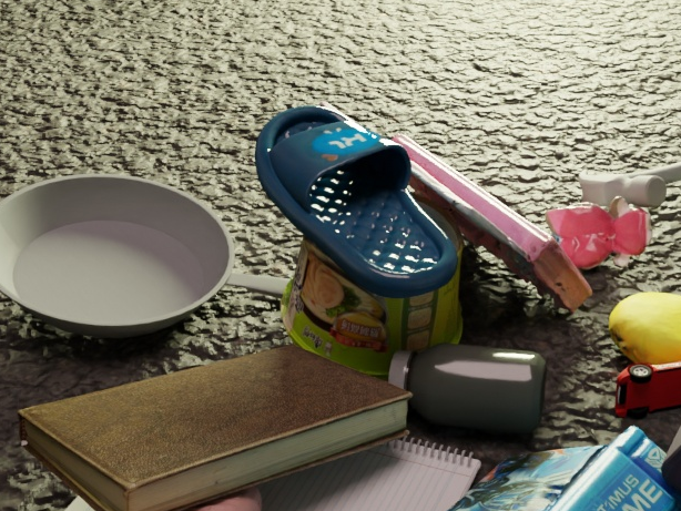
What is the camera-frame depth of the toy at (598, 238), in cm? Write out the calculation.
Edges: (554, 234), (649, 217)
Actual span across the line of sight ~ 8.5 cm
Apparent span = sqrt((649 - 554)**2 + (234 - 217)**2) = 97 px
Focal length ~ 1020 px
Depth = focal length * actual span / apparent span = 1020 * 8.5 / 97 = 89.4 cm
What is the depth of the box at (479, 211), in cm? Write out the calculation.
Edges: (390, 139), (587, 281)
Actual span across the line of sight ~ 20.3 cm
Apparent span = sqrt((587 - 390)**2 + (281 - 139)**2) = 243 px
Depth = focal length * actual span / apparent span = 1020 * 20.3 / 243 = 85.2 cm
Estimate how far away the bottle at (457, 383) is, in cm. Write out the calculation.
Edges: (387, 379), (543, 395)
Actual span across the line of sight ~ 11.2 cm
Apparent span = sqrt((543 - 387)**2 + (395 - 379)**2) = 157 px
Depth = focal length * actual span / apparent span = 1020 * 11.2 / 157 = 72.8 cm
